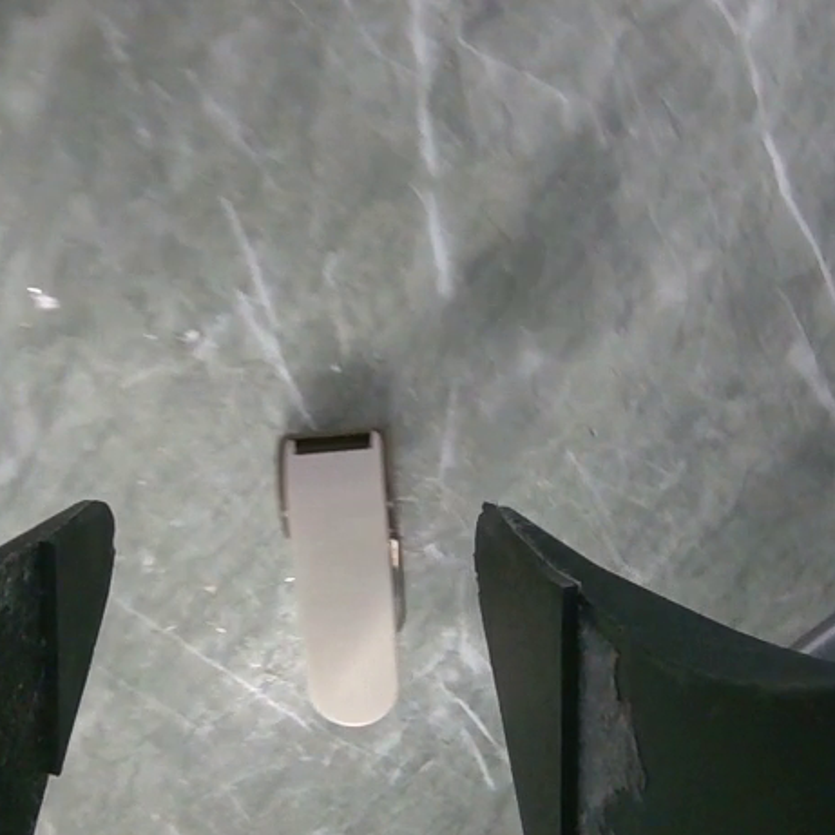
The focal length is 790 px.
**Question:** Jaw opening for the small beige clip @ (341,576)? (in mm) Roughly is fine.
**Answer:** 25

